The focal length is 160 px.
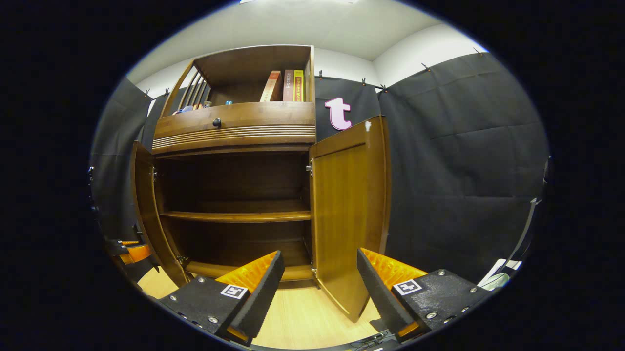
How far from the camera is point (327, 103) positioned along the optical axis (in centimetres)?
104.0

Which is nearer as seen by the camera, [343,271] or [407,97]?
[343,271]

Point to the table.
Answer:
(303, 317)

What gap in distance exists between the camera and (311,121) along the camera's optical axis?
44.3cm

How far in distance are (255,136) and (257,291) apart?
0.423 metres

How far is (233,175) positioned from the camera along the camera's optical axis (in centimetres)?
77.9

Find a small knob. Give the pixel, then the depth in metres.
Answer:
(216, 123), 0.361 metres

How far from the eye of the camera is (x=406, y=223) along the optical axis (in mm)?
921

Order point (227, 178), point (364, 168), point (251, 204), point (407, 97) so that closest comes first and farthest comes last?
1. point (364, 168)
2. point (251, 204)
3. point (227, 178)
4. point (407, 97)

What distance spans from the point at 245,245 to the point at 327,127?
1025 millimetres

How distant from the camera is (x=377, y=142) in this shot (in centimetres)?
18.2

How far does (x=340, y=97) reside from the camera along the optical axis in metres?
1.088

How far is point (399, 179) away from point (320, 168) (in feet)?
2.876

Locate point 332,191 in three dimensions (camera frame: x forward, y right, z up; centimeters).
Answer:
(33.2, 3.9, -2.9)

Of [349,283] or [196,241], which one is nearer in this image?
[349,283]

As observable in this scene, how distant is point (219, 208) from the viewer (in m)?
0.608

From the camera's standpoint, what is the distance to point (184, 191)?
1.856 ft

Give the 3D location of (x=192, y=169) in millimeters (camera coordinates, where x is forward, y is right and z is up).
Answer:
(656, -660, 62)

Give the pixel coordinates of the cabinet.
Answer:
(234,131)

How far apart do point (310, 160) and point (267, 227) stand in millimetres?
620
